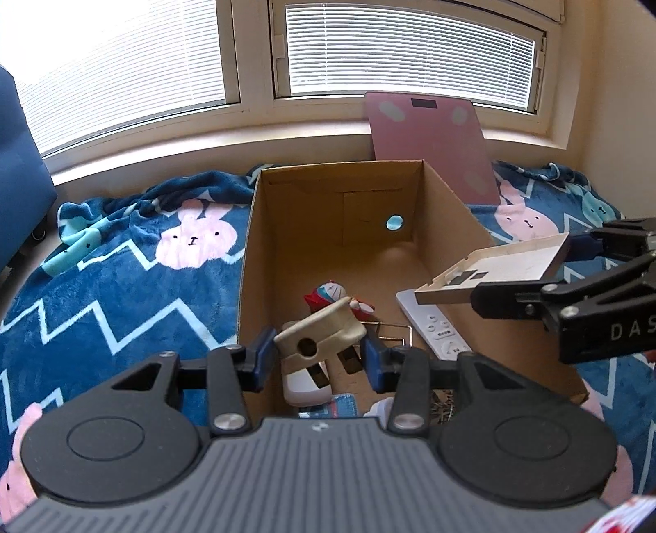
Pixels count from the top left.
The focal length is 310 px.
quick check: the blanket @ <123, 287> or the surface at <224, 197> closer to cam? The blanket @ <123, 287> is closest.
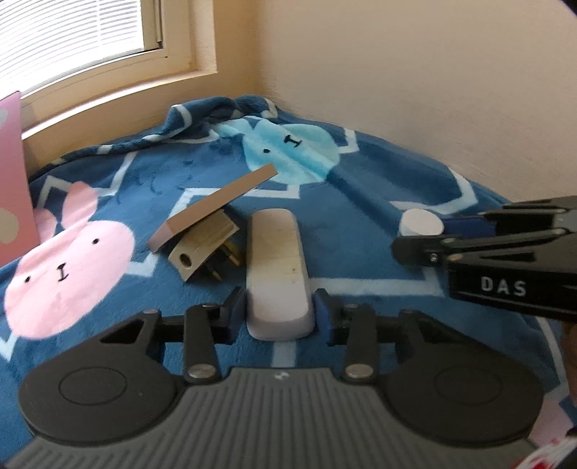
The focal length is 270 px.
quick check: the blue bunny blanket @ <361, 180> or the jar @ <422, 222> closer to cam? The jar is closest.
